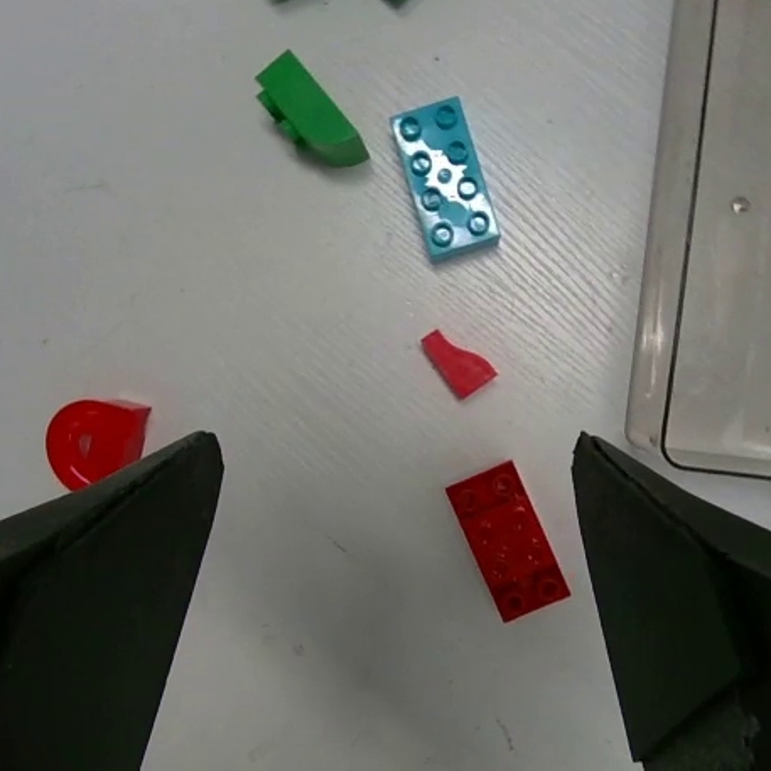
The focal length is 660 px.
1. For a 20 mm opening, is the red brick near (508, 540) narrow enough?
no
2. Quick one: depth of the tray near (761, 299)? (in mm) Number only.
292
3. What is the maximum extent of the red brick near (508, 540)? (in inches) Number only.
2.4
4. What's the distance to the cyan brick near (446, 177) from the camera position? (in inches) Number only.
11.1
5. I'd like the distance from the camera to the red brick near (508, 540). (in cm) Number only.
28.1
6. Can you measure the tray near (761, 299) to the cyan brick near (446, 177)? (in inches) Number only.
5.9
